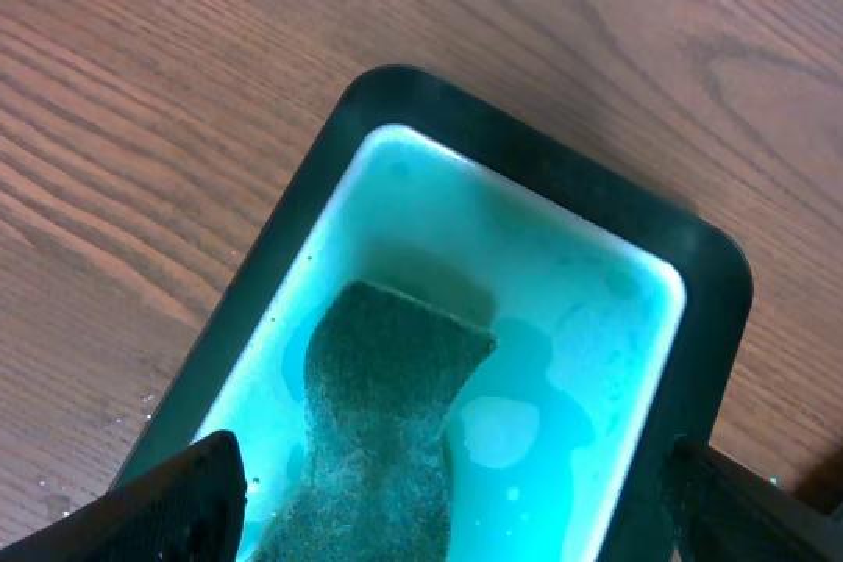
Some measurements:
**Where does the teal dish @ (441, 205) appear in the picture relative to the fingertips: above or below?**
above

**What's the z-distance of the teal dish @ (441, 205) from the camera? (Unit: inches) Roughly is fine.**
9

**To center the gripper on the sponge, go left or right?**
left

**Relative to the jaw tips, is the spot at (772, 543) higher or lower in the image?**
lower

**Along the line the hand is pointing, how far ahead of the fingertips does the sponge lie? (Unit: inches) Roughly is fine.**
3

